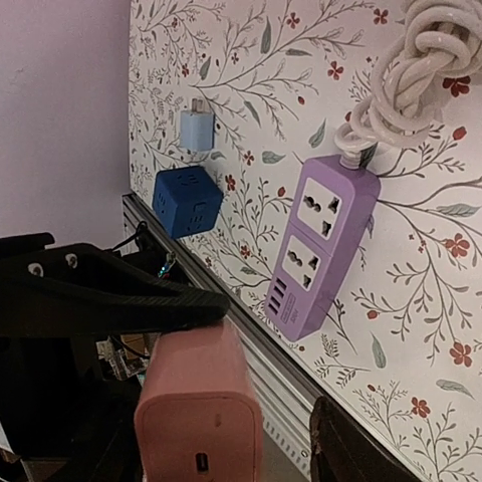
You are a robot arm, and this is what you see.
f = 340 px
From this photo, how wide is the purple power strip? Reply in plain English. Looks like 0.055m.
